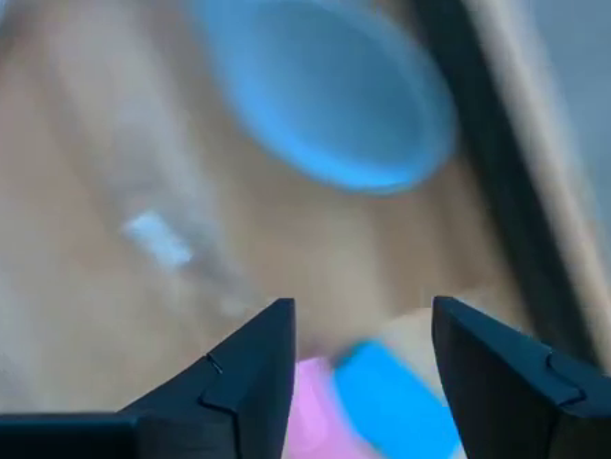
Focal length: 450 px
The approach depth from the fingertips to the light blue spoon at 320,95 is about 6.9 cm.
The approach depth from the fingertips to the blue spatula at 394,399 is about 4.7 cm.
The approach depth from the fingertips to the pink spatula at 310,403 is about 4.2 cm.
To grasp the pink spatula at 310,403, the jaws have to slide left.
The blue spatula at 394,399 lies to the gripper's right.
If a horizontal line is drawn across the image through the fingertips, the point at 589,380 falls below it.
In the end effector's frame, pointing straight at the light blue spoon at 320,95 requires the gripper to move up.
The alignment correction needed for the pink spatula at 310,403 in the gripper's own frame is 1.8 cm left and 6.1 cm down.
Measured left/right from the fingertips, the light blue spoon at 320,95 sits 1.4 cm left.
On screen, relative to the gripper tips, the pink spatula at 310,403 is lower.
